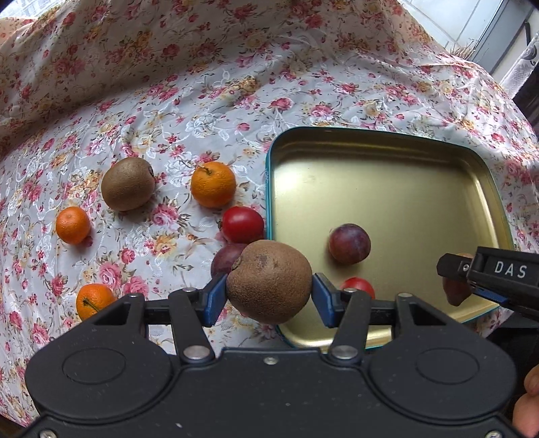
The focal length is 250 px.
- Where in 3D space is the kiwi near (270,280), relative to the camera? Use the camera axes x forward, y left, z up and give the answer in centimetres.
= (11.9, 0.1, -2.9)
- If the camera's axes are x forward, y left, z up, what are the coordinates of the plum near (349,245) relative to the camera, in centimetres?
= (20.3, -6.5, -2.2)
